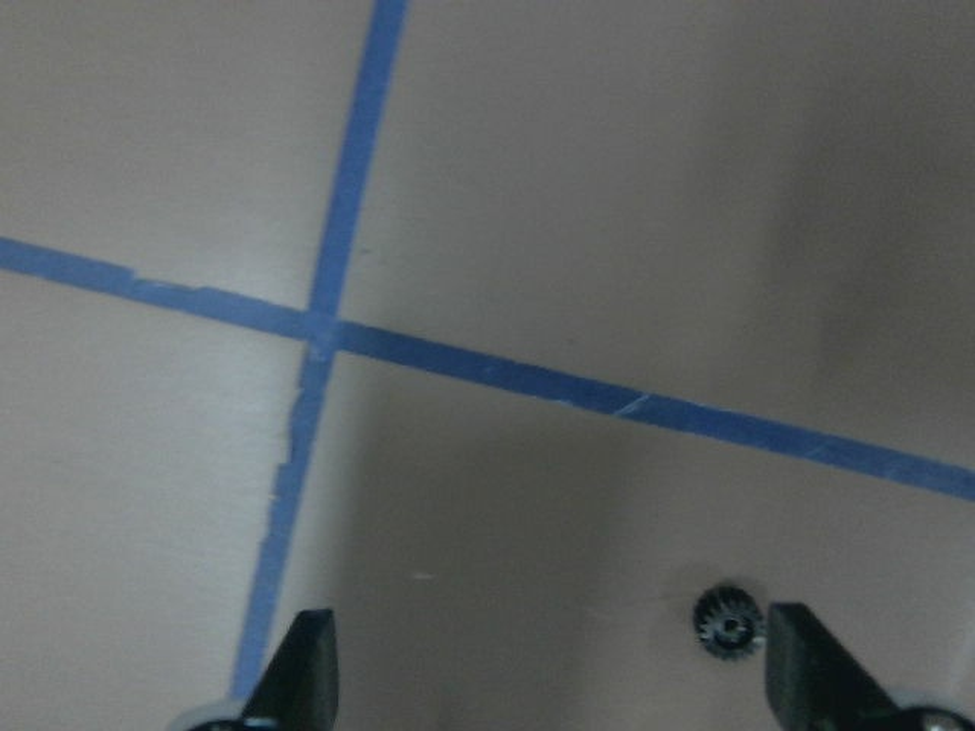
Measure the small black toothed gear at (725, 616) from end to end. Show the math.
Physical size ≈ 2.6 cm
Edges: (711, 588), (745, 655)
Size in the image = √((745 - 711)² + (655 - 588)²) = 75 px
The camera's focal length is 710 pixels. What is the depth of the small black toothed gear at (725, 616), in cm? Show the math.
Distance = focal length × physical size / size in the image = 710 × 2.6 / 75 = 24.6 cm
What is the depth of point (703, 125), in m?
0.213
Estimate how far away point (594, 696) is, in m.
0.246
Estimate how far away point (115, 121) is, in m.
0.218
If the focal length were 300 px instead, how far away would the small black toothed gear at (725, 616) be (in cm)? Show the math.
Distance = focal length × physical size / size in the image = 300 × 2.6 / 75 = 10.4 cm
